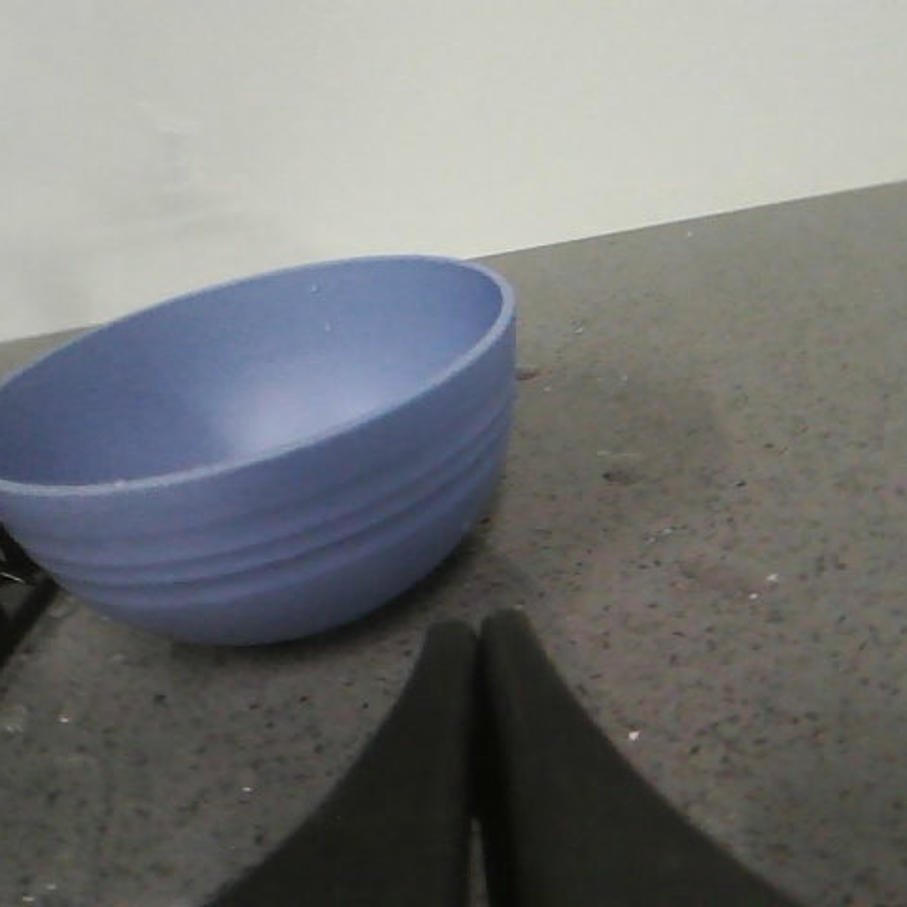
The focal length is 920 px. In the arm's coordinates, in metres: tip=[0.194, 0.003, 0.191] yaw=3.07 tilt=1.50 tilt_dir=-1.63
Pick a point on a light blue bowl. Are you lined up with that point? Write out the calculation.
Light blue bowl: pixel (246, 462)
Spot straight below the gripper: below the picture
Gap right in the picture ≈ -0.046 m
Gap up in the picture ≈ 0.073 m
Picture right, in the arm's axes = (cos(yaw), sin(yaw)) = (cos(3.07), sin(3.07)) = (-0.997, 0.072)
Picture up, in the arm's axes = (-sin(yaw), cos(yaw)) = (-0.072, -0.997)
Move = gap right · picture right + gap up · picture up = -0.046 · (-0.997, 0.072) + 0.073 · (-0.072, -0.997) = (0.041, -0.076) m
Target = tip + move = (0.194, 0.003) + (0.041, -0.076) = (0.235, -0.073) m
Length of the move = √(0.041² + (-0.076)²) = 0.086 m
Lined up (within 0.02 m)? 0.086 ≥ 0.02, so no
